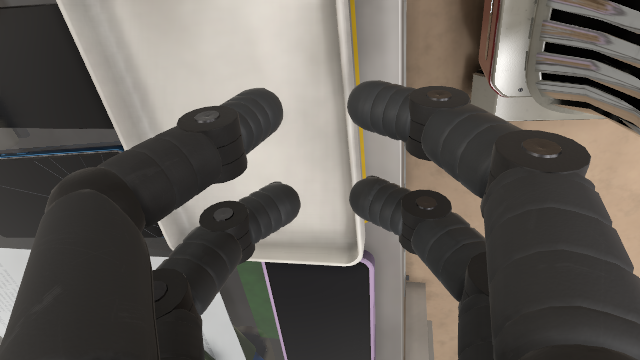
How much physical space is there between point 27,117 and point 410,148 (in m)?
0.249

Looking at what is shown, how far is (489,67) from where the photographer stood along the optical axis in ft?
2.547

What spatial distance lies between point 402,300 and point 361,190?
0.170m

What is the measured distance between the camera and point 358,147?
0.670ft

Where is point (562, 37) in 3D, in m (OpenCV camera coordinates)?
(0.411, -0.242, 0.656)

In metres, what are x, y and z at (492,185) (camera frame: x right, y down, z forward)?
(0.034, 0.001, 0.077)

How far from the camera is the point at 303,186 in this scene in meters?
0.232

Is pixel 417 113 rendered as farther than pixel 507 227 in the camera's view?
Yes

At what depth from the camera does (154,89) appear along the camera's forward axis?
21.3 cm

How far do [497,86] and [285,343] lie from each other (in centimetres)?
67.9

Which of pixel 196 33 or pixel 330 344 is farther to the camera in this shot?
pixel 330 344

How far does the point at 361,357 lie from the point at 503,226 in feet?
0.919

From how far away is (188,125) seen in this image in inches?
3.90

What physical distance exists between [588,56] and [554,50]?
2.53 inches

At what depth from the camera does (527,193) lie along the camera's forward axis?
67 mm

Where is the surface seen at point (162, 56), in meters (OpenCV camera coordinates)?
(-0.082, -0.064, 0.201)

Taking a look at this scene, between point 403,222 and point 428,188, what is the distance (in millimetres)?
1144

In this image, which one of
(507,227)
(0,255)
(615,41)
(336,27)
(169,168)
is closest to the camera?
(507,227)

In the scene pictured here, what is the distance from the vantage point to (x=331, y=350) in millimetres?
313

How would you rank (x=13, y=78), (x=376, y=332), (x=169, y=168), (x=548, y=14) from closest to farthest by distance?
(x=169, y=168), (x=13, y=78), (x=376, y=332), (x=548, y=14)

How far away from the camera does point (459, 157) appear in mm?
91

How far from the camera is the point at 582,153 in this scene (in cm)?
7.6
